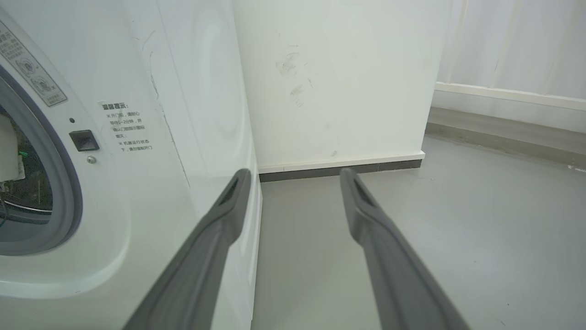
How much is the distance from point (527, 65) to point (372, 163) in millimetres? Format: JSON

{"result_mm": 950}

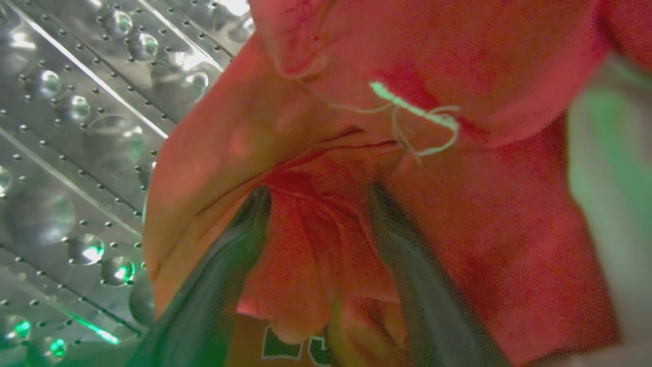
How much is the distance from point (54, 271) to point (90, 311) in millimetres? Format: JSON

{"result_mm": 48}

